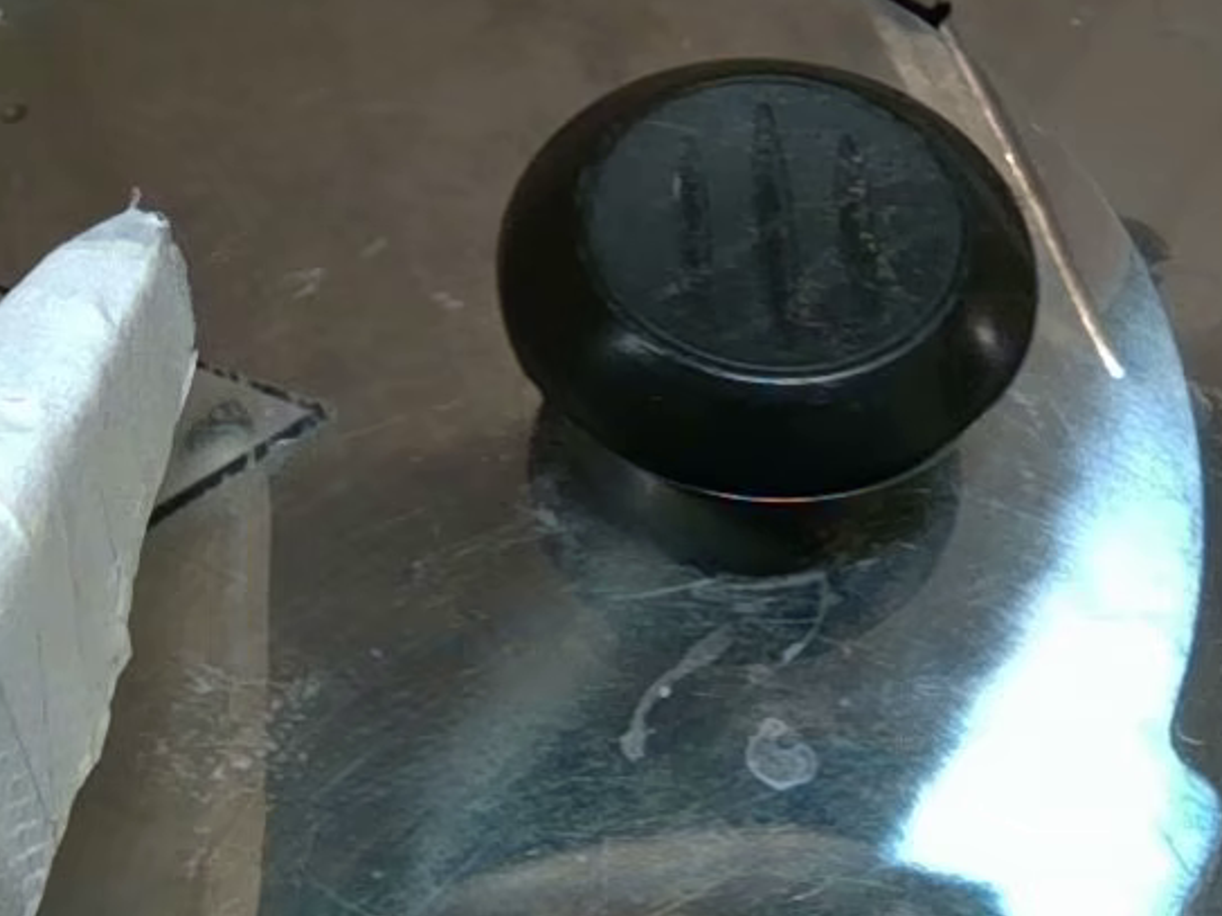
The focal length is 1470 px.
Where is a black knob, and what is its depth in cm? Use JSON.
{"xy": [761, 239], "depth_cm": 11.6}
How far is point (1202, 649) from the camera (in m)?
0.121
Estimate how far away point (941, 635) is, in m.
0.121
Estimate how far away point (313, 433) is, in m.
0.133
